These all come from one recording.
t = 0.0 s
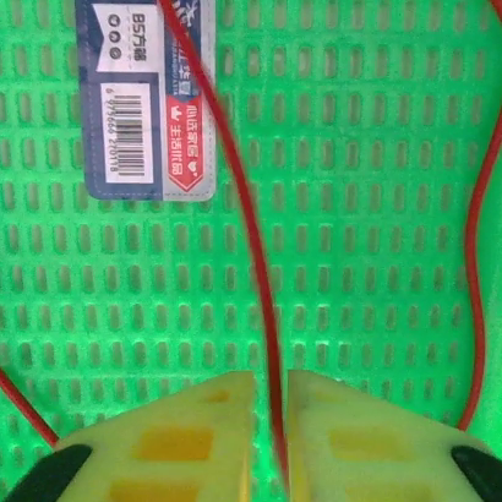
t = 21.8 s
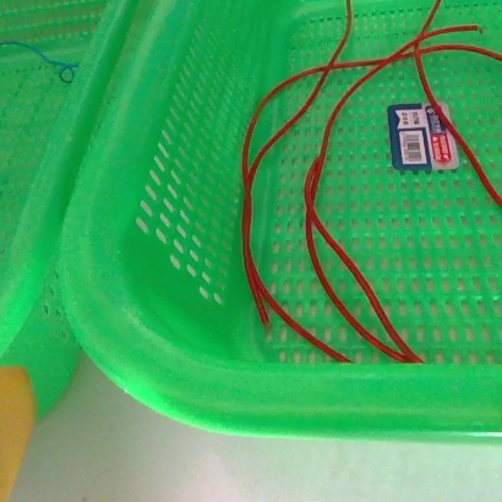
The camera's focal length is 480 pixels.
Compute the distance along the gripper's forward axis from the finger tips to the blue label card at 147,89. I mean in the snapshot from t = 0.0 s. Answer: 5.6 cm
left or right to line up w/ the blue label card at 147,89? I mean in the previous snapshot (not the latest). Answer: left
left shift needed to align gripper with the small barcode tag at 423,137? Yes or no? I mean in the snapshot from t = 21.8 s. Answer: no
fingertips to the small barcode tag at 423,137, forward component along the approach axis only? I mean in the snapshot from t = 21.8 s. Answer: 19.6 cm
